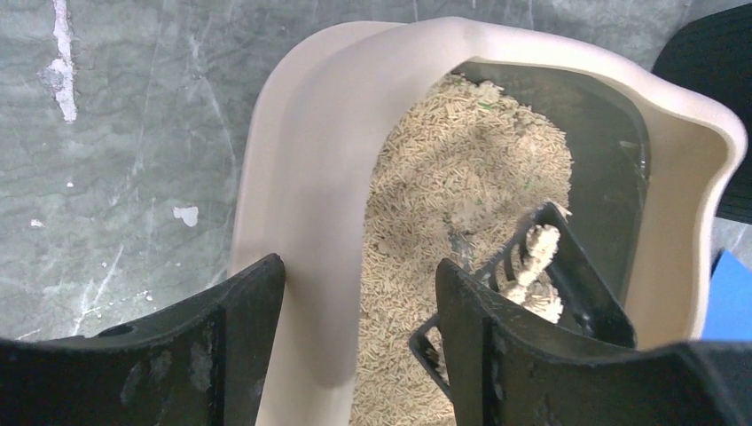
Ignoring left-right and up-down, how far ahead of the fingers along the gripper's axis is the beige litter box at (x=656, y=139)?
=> 10.9 centimeters
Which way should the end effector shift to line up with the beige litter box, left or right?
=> Right
